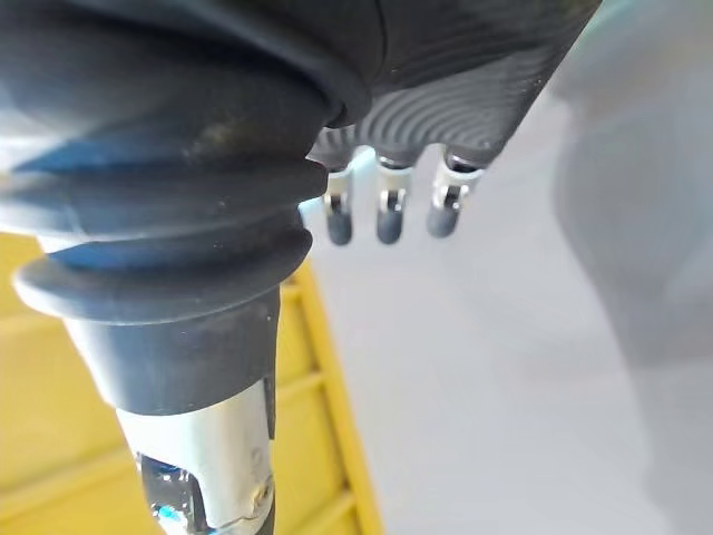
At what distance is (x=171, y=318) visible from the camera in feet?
0.182

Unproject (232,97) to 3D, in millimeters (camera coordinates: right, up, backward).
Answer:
(-16, 25, -45)

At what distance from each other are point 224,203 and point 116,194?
0.53 inches

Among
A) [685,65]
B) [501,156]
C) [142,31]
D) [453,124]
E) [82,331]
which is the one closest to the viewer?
[142,31]

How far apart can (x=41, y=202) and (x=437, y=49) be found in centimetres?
7.0

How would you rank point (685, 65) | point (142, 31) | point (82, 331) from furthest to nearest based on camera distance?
point (685, 65), point (82, 331), point (142, 31)

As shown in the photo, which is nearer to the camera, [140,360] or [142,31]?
[142,31]

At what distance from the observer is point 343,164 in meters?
0.124

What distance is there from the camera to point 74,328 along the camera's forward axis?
0.061 metres

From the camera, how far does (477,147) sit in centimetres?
10.5

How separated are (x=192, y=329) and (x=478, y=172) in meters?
0.119

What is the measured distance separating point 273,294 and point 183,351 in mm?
20

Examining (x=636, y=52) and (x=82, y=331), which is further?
(x=636, y=52)

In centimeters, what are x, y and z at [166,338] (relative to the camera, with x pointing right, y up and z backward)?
(-3.3, -1.1, -6.1)

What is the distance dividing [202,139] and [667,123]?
0.707 feet

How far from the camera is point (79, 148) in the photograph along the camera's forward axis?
0.139ft

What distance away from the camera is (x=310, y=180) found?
0.062 m

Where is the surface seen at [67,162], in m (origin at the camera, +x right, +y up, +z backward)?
(-0.036, 0.015, -0.043)

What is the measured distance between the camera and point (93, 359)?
0.210ft

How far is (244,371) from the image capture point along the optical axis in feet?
0.235

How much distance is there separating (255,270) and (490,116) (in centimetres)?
7.5

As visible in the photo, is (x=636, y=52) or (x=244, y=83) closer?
(x=244, y=83)

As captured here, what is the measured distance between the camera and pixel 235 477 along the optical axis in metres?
0.082
